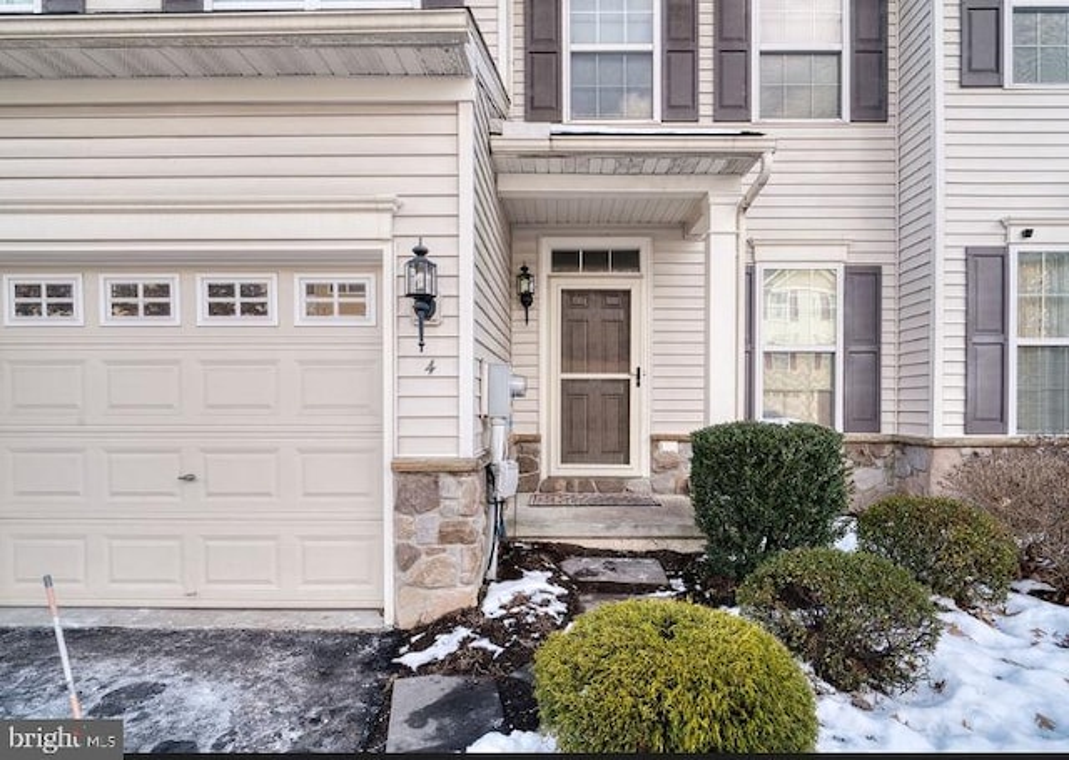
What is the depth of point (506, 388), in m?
3.75
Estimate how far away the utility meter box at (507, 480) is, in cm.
361.5
